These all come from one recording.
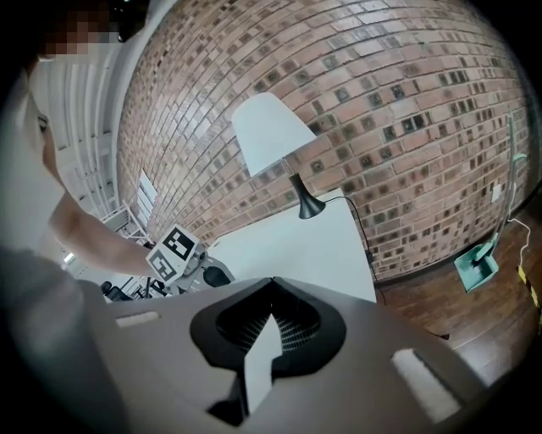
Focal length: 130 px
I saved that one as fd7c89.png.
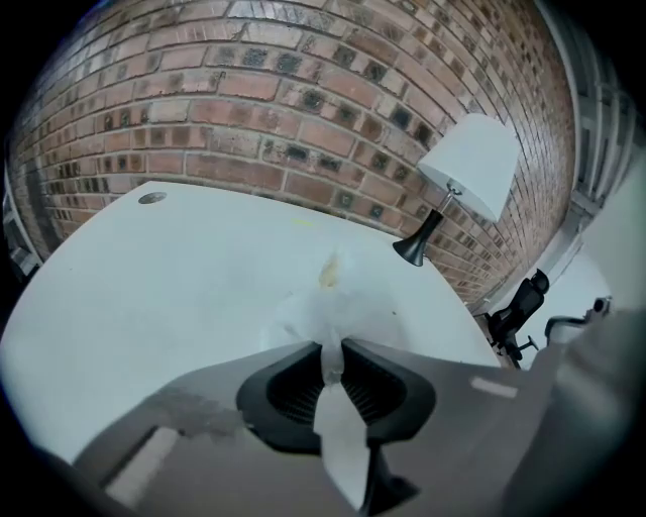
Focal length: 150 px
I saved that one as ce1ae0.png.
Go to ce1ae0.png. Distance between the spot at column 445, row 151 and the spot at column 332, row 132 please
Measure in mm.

About 227 mm.

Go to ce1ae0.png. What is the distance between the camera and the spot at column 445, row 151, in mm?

About 204 mm.

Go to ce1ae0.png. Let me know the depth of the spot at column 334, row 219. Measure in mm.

About 367 mm.

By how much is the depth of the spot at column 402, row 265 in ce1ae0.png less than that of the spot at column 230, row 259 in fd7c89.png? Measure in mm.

125 mm.

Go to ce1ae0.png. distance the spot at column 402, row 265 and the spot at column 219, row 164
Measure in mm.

About 463 mm.

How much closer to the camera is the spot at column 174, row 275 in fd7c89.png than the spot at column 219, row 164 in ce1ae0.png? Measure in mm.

99 mm.

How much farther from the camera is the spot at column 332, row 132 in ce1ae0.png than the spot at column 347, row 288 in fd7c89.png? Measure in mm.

111 mm.

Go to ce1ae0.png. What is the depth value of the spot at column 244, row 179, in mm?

About 294 mm.

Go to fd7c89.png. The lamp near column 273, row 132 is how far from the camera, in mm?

About 250 mm.

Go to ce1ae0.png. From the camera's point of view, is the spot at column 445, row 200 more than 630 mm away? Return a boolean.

False

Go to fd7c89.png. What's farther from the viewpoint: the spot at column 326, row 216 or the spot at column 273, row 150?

The spot at column 326, row 216.

